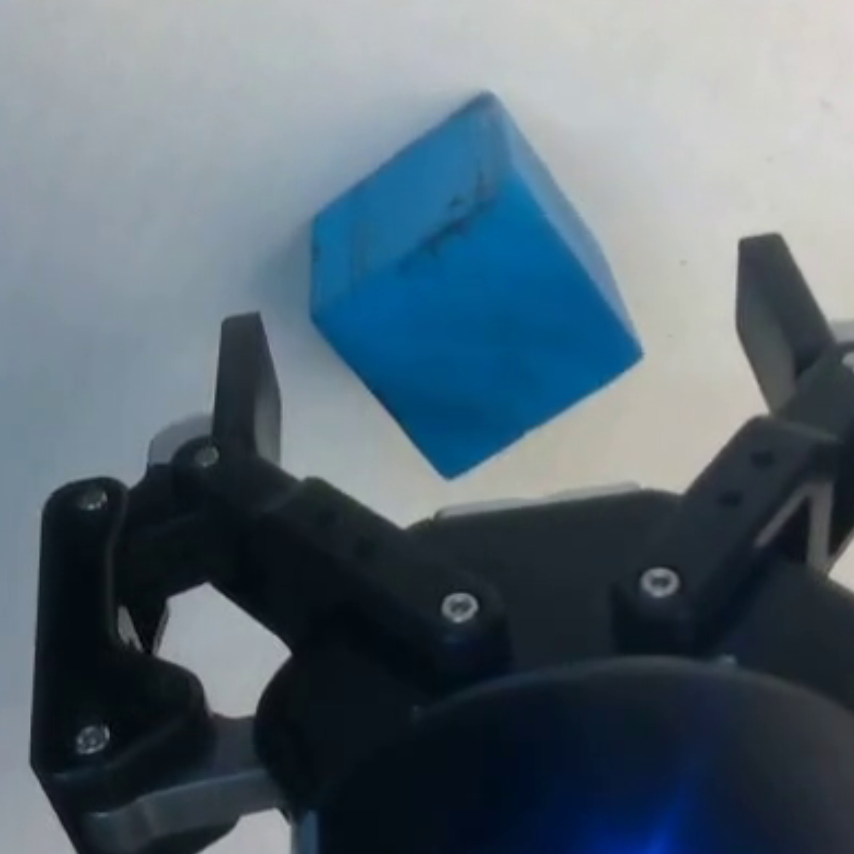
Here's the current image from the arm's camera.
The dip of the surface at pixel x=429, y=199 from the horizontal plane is 88°.
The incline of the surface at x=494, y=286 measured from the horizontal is 3°.
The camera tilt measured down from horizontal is 60°.
